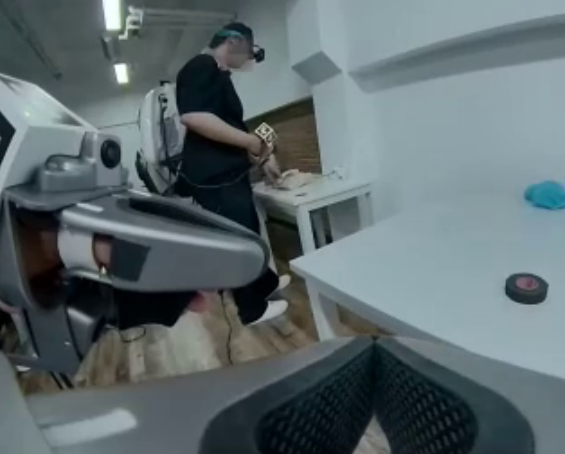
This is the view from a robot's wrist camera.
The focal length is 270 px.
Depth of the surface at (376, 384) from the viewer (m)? Around 0.098 m
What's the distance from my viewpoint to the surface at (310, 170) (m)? Around 2.523 m
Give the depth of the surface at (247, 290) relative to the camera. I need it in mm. Around 1632 mm
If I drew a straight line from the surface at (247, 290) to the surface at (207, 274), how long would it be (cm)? Around 154.1 cm
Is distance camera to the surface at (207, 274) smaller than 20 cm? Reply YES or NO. YES
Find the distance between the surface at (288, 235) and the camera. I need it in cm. Around 309.9 cm
